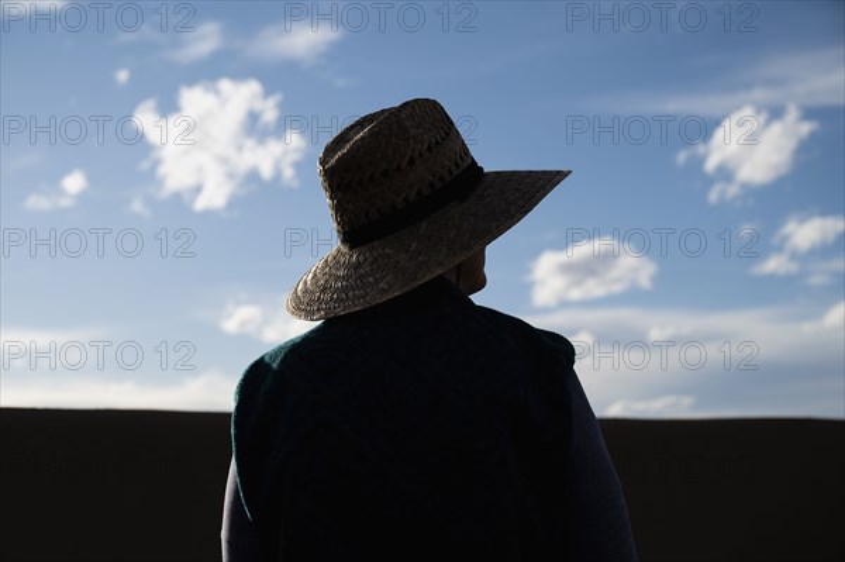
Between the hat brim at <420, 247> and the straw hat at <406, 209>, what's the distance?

about 0.08m

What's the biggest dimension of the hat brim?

about 0.37m

